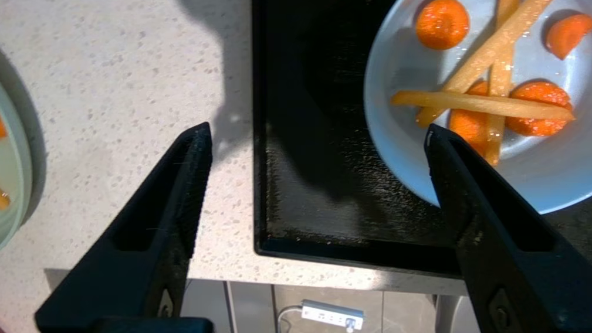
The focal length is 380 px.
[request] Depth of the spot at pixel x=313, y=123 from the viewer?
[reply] 0.226 meters
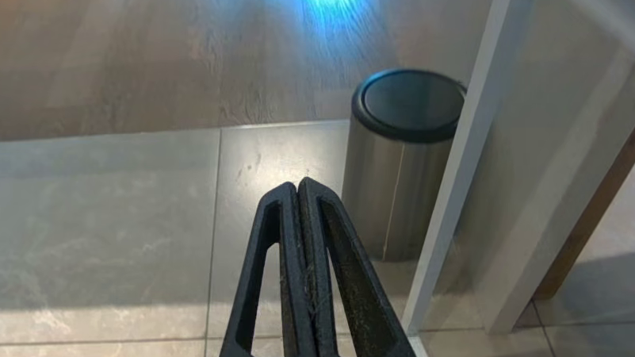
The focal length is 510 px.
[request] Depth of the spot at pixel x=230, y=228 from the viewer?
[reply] 1.052 meters
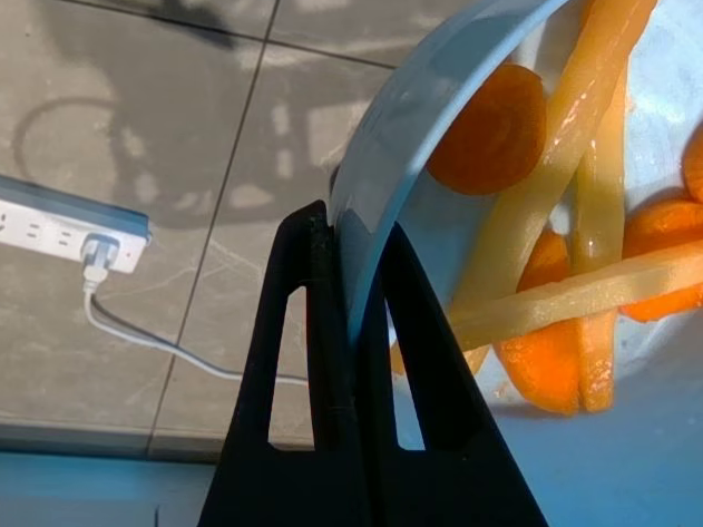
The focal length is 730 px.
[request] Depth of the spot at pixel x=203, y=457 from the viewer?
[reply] 1.066 meters
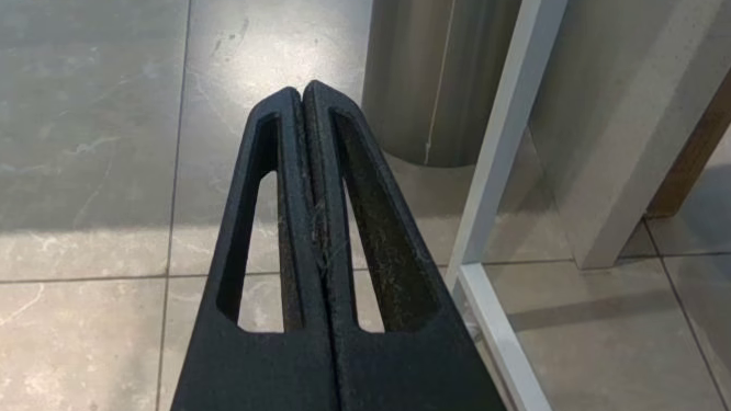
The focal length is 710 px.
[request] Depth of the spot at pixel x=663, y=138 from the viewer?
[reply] 0.712 meters
